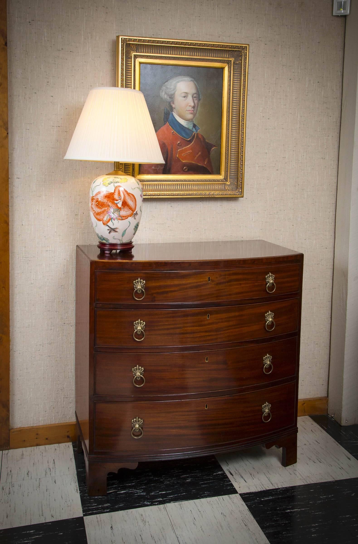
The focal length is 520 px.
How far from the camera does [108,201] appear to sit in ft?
6.93

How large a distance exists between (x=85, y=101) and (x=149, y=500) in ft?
5.84

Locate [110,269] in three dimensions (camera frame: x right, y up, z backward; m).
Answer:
(-0.27, 0.01, -2.08)

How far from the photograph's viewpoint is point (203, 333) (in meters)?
2.20

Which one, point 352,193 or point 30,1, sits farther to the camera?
point 352,193

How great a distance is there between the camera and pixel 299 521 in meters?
2.07

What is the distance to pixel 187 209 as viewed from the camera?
266cm

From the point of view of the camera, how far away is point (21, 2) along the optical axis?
2293 millimetres

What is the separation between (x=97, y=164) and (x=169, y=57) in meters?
0.61

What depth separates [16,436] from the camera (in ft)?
8.43

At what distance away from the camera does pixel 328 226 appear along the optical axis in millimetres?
2912

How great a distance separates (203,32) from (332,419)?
86.6 inches

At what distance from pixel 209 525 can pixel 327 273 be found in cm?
153

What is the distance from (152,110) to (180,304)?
3.17ft

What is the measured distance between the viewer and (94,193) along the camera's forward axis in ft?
7.00

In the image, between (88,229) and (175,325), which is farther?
(88,229)

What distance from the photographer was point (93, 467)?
86.6 inches

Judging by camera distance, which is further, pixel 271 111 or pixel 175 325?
pixel 271 111

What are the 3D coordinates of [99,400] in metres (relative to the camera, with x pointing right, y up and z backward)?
(-0.33, -0.53, -2.17)

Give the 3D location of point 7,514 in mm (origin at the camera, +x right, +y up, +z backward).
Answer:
(-680, -964, -2076)

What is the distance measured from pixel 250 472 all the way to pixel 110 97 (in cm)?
176
